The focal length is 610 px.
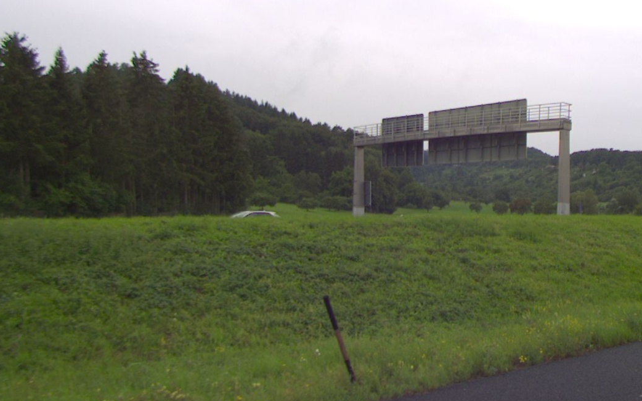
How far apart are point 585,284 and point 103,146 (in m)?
62.1

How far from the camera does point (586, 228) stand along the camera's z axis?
69.1 feet

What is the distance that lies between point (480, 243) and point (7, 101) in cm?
5493

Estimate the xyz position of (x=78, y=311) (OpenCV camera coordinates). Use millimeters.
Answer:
(-3152, 1417, 8436)

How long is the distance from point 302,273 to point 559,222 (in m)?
13.2

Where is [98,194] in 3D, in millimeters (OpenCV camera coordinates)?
(-23027, -575, 67483)

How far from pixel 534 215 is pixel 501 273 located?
35.7ft

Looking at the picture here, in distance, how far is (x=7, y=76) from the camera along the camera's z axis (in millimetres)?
59863

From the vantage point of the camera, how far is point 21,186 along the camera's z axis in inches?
2298

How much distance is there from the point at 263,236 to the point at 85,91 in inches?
2360

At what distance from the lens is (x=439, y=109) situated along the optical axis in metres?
47.0

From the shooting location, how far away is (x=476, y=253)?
1464 centimetres

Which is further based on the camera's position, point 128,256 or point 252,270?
point 252,270

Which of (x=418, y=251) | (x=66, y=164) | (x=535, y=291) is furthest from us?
(x=66, y=164)

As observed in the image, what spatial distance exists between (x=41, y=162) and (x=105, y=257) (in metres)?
61.0

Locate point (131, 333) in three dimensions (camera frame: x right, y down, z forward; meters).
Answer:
(-2.35, 1.61, 7.96)

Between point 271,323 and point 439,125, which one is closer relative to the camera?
point 271,323

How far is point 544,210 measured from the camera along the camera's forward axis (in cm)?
2522

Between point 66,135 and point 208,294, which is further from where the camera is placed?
point 66,135

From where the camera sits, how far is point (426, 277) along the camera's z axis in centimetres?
1206

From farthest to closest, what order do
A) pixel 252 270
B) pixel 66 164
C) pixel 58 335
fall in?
pixel 66 164
pixel 252 270
pixel 58 335

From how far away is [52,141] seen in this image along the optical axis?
6103cm

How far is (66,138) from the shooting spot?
210ft
